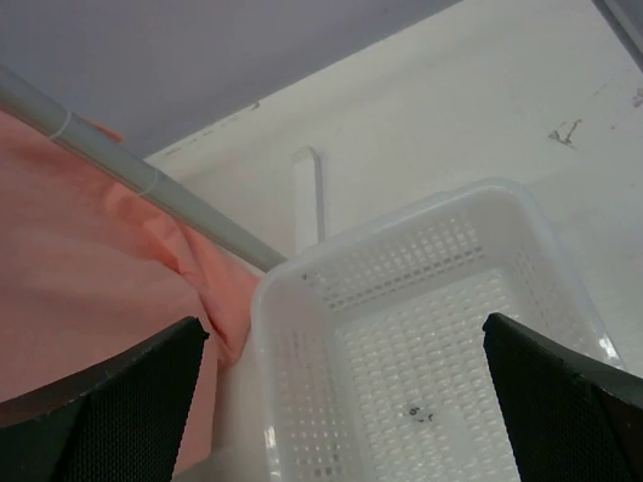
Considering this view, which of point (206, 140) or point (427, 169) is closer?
point (427, 169)

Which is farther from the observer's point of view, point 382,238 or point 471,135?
point 471,135

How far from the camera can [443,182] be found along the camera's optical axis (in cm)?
52.9

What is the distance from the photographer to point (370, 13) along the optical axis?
0.673 meters

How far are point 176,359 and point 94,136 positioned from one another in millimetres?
219

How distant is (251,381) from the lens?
1.756ft

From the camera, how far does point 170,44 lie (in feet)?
2.195

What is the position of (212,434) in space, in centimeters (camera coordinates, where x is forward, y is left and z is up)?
(52.9, 12.0, -21.4)

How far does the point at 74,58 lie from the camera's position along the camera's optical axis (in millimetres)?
664

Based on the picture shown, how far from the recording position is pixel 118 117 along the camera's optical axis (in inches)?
30.00

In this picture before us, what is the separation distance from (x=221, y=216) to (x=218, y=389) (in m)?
0.249

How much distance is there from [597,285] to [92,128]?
0.421 m

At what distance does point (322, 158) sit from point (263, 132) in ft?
0.381

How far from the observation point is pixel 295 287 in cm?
45.5

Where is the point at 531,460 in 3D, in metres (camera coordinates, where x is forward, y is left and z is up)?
(0.108, -0.050, -0.052)

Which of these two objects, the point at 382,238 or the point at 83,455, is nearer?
the point at 83,455

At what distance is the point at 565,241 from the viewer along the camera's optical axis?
0.444 metres

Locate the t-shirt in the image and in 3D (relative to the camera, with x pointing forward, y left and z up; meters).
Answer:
[61, 242], at (0.452, 0.240, -0.001)
